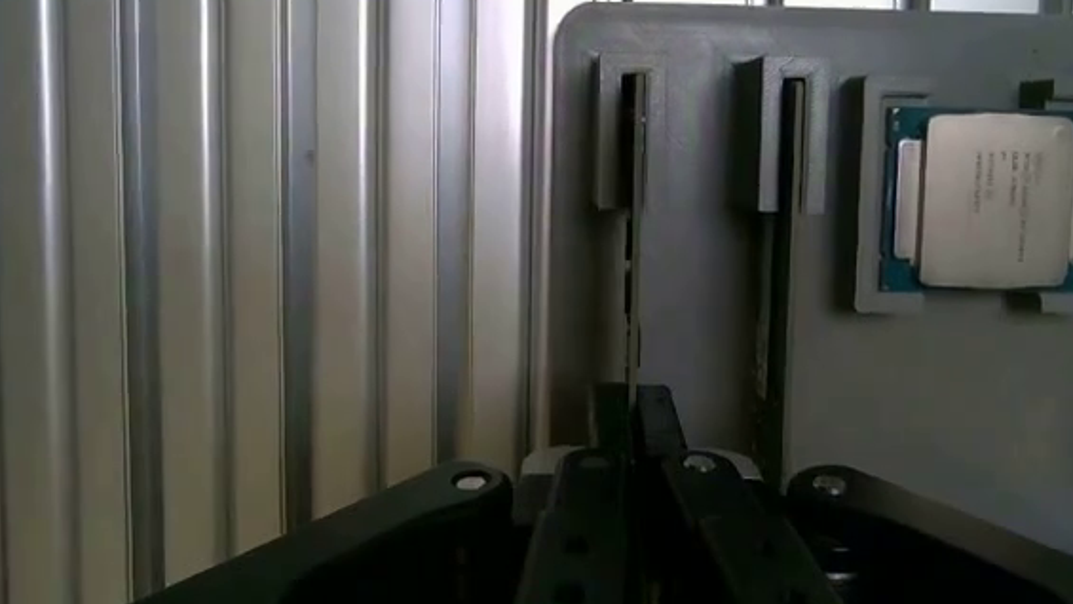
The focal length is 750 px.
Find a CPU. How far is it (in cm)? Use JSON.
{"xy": [988, 198], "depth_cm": 17.9}
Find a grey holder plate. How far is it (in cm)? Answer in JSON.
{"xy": [952, 451], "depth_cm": 19.6}
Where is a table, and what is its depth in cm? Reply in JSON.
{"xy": [247, 206], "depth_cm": 19.2}
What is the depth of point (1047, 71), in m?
0.191
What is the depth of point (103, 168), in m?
0.190
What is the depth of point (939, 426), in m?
0.196
